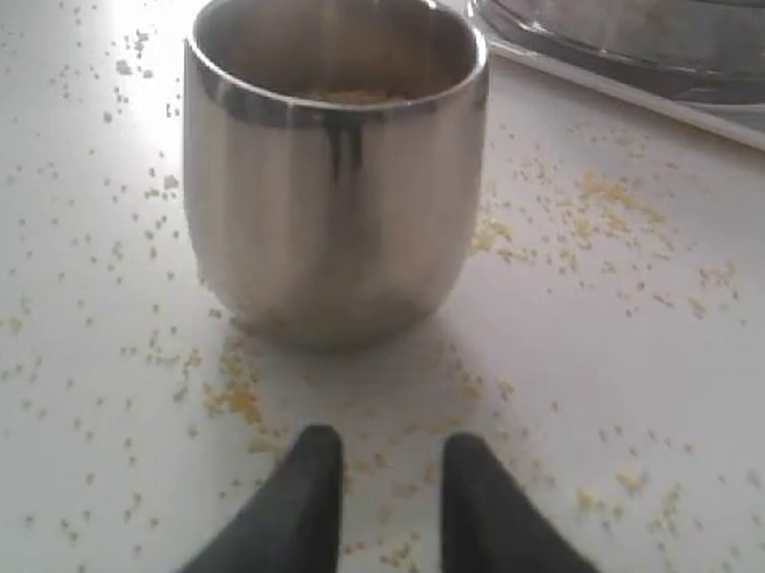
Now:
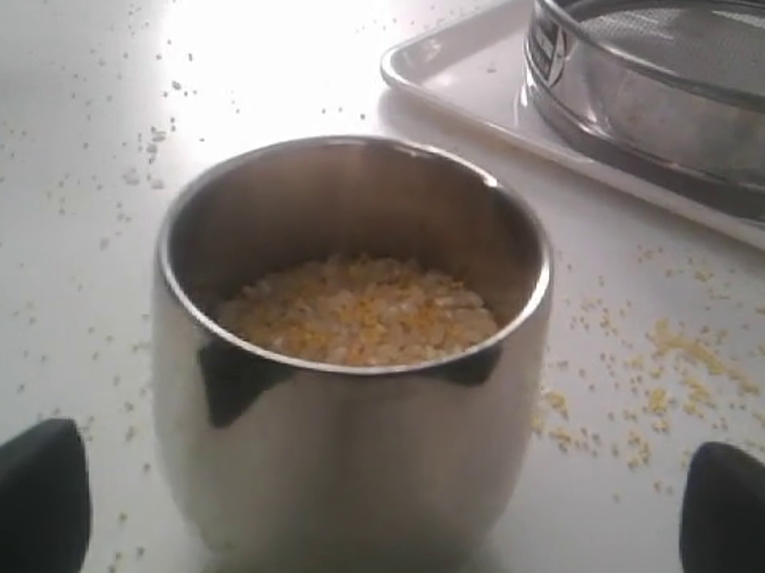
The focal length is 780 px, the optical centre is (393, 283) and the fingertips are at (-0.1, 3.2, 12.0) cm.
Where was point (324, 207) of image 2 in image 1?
[311, 39]
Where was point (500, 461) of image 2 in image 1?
[455, 214]
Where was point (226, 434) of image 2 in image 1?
[249, 174]
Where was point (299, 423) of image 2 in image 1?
[304, 158]
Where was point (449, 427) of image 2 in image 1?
[417, 170]
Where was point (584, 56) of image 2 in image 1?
out of view
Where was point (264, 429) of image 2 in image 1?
[279, 167]
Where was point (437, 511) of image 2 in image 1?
[409, 250]
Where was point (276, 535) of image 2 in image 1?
[289, 271]
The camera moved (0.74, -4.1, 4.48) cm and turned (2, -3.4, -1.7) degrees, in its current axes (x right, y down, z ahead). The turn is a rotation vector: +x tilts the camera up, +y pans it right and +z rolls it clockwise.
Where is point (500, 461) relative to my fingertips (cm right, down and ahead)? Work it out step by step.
Same point in image 1: (455, 214)
Lens distortion: small
With the camera's turn undone = (455, 214) rotated by (-2, 3.4, 1.7) degrees = (503, 244)
Parallax in y = 244 − 461 = -217 px
Pixels from centre = 244 − 283 = -39 px
Depth = (focal length × move down − pixels from centre × move ahead) / parallax = (780 × (-4.1) − (-39) × 4.48) / (-217) = (-3198 − (-174.72)) / (-217) = -3023.28 / (-217) = 13.9 cm
Right of the camera = (x − centre x) × depth / focal length = (500 − 393) × 13.9 / 780 = 1.9 cm
Down from the camera = (y − centre y) × depth / focal length = (461 − 283) × 13.9 / 780 = 3.2 cm
From the fingertips = (right, down, depth) − fingertips = (1.9, 3.2, 13.9) − (-0.1, 3.2, 12.0) = (2.0, 0.0, 1.9) cm
Between the fingers? no
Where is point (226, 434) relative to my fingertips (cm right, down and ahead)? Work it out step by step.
Same point in image 1: (249, 174)
Lens distortion: small
With the camera's turn undone = (249, 174) rotated by (-2, 3.4, 1.7) degrees = (300, 199)
Parallax in y = 199 − 434 = -235 px
Pixels from centre = 199 − 283 = -84 px
Depth = (focal length × move down − pixels from centre × move ahead) / parallax = (780 × (-4.1) − (-84) × 4.48) / (-235) = (-3198 − (-376.32)) / (-235) = -2821.68 / (-235) = 12.0 cm
Right of the camera = (x − centre x) × depth / focal length = (226 − 393) × 12.0 / 780 = -2.6 cm
Down from the camera = (y − centre y) × depth / focal length = (434 − 283) × 12.0 / 780 = 2.3 cm
From the fingertips = (right, down, depth) − fingertips = (-2.6, 2.3, 12.0) − (-0.1, 3.2, 12.0) = (-2.5, -0.9, 0.0) cm
Between the fingers? maybe
